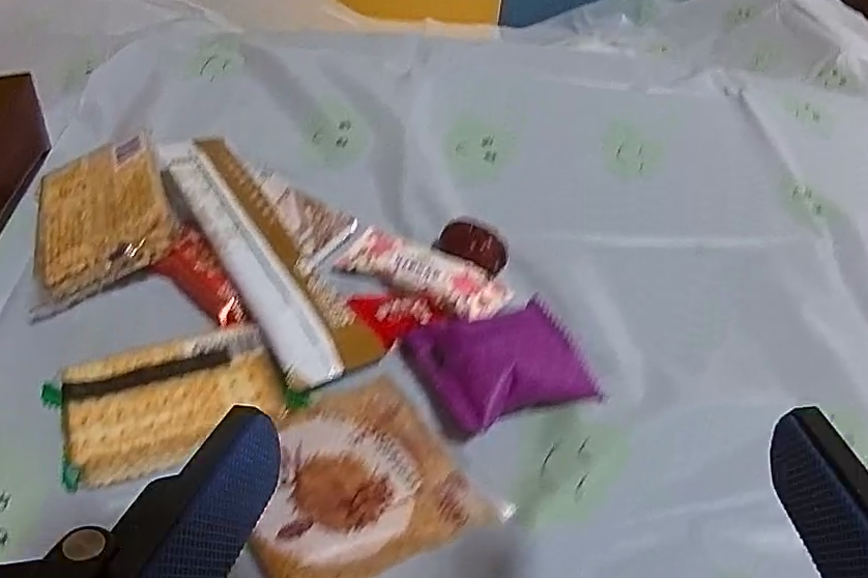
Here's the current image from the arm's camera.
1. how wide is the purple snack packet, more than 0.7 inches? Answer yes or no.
yes
